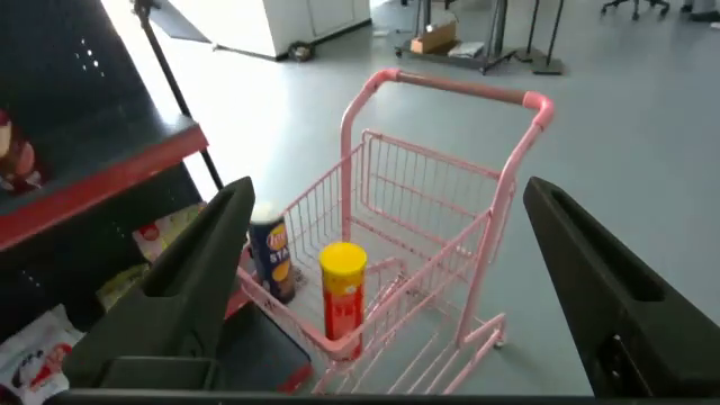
measured depth of the spot at pixel (583,95)	8.3 ft.
distance camera to the spot at pixel (577,61)	9.8 ft.
camera range to the spot at pixel (642,149)	6.7 ft.
viewer distance to the spot at pixel (285,77)	11.1 ft.
the spot at pixel (577,61) → the spot at pixel (285,77) length	7.9 ft.
true distance the red can at (341,298) to the spot at pixel (548,340)	3.4 ft.
farther of the spot at pixel (23,48) and the spot at pixel (548,340)	The spot at pixel (548,340).
the red can at (341,298) range from camera	1.8 ft.
